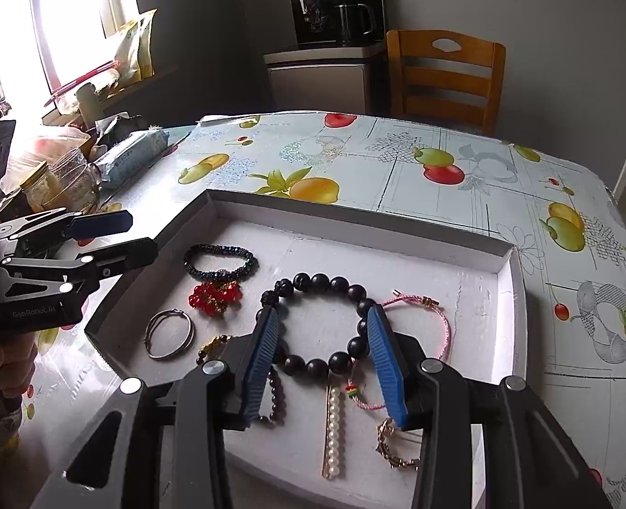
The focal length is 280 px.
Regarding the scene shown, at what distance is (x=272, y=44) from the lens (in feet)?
3.760

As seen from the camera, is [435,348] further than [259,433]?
Yes

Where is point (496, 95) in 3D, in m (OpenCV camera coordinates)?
(0.630, -0.543, 0.704)

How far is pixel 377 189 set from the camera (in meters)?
0.302

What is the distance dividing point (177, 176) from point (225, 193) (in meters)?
0.191

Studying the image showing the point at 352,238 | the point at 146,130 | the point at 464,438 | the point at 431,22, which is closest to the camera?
the point at 464,438

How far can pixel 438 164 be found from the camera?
1.061ft

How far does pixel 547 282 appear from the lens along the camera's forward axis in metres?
0.186

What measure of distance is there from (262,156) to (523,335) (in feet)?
1.262

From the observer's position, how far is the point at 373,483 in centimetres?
12.0

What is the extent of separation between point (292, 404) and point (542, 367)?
0.179 m

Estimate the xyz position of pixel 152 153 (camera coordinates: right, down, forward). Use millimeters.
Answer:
(-320, -197, 468)

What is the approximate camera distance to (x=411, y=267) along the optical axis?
0.218 meters

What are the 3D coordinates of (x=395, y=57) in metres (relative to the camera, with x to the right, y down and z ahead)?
(0.285, -0.687, 0.783)

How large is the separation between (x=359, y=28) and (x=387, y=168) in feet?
3.010

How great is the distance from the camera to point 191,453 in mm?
46

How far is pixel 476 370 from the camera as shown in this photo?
153 mm

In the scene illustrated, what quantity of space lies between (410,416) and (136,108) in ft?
3.614

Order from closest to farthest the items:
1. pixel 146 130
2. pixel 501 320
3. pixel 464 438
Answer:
pixel 464 438 → pixel 501 320 → pixel 146 130

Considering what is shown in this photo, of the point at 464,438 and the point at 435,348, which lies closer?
the point at 464,438

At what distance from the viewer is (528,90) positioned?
31.09 inches

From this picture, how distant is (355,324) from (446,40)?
104.3cm

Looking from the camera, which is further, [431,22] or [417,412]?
[431,22]
